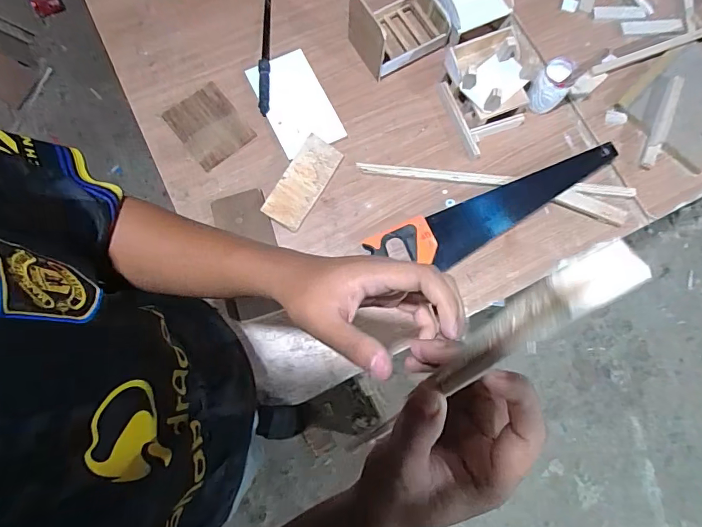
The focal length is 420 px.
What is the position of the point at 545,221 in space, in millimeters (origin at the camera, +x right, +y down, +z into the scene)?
(364, -78, 796)

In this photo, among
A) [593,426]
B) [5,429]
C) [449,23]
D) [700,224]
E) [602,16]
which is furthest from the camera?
[700,224]

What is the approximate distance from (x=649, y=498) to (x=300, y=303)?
5.371 ft

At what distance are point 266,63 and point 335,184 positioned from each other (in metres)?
0.27

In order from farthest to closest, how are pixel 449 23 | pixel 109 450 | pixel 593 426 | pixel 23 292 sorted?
pixel 593 426 > pixel 449 23 > pixel 109 450 > pixel 23 292

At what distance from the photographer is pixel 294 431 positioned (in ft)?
4.56

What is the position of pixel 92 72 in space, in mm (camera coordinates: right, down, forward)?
(-944, -695, 1550)

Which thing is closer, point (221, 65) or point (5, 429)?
point (5, 429)

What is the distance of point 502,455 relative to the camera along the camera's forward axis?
22.1cm

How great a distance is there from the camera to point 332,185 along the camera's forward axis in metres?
0.80

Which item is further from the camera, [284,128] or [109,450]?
[284,128]

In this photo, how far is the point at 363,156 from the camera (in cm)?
81.3

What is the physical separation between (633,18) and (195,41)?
912 mm

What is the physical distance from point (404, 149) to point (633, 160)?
45.0cm

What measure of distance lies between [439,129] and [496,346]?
75.3 cm

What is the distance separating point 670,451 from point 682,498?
14.3 cm

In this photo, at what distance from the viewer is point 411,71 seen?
0.85 m

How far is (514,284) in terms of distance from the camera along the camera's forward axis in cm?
78.6

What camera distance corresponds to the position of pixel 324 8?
0.87 m

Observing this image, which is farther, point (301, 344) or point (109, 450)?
point (301, 344)

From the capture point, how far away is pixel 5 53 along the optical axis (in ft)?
4.73

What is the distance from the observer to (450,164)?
826mm

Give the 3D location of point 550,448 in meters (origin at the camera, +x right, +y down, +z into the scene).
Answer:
(0.665, 0.616, 1.415)
